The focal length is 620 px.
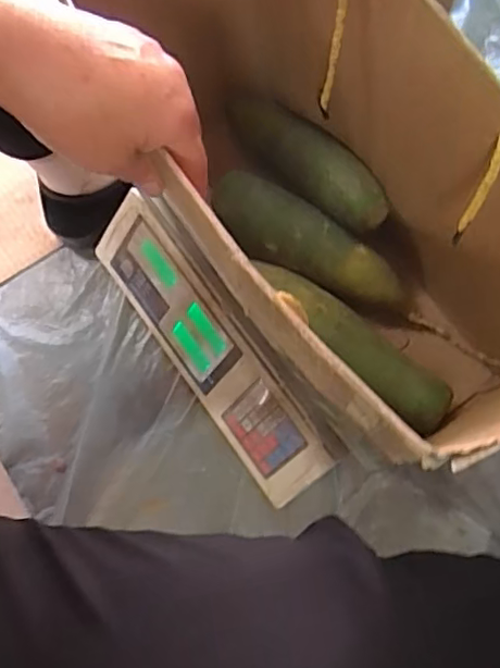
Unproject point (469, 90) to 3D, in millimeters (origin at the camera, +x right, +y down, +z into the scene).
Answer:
(122, -135, 341)

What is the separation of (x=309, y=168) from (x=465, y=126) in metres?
0.17

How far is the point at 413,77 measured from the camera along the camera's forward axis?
0.38 metres

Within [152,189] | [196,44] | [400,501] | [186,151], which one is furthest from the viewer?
[400,501]

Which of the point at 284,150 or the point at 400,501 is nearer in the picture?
the point at 284,150

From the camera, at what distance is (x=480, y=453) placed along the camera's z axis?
271mm

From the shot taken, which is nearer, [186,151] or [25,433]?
[186,151]

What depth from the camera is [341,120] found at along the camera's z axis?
1.580 feet

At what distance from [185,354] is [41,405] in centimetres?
16.4

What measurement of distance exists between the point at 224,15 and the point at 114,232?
0.835 feet

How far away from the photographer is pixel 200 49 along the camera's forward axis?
1.678ft

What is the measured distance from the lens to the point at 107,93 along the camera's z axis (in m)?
0.28

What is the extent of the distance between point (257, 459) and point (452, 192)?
317mm

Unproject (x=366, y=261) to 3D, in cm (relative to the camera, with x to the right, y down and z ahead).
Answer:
(9.8, -6.0, 51.2)

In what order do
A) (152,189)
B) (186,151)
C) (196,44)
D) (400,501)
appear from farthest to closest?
(400,501) > (196,44) > (152,189) > (186,151)

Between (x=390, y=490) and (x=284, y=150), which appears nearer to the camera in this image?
(x=284, y=150)

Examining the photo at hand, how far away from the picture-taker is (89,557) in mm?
293

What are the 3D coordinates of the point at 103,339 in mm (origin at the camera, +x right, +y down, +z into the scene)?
(-155, 7, 674)

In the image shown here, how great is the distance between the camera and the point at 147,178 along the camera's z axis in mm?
357

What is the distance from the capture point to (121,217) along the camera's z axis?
64.3 centimetres

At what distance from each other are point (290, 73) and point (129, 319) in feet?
1.00

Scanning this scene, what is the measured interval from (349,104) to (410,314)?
184mm

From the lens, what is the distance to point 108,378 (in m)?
0.67
